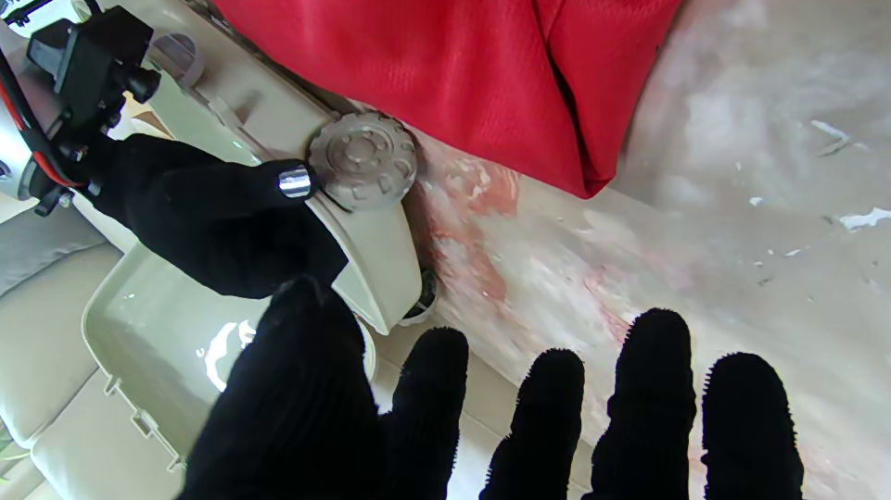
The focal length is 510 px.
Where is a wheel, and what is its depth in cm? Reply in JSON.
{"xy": [364, 159], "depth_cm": 26.9}
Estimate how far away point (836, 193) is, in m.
0.133
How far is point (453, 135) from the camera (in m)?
0.183
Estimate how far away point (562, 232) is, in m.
0.236
